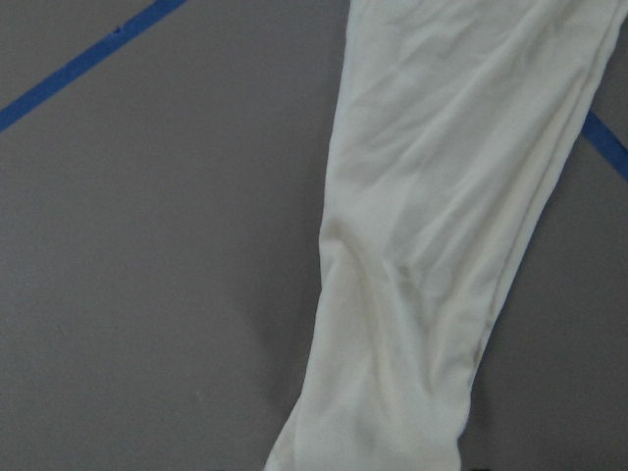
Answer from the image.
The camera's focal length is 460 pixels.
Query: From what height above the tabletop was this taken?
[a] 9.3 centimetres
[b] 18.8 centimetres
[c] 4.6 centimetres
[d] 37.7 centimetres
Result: b
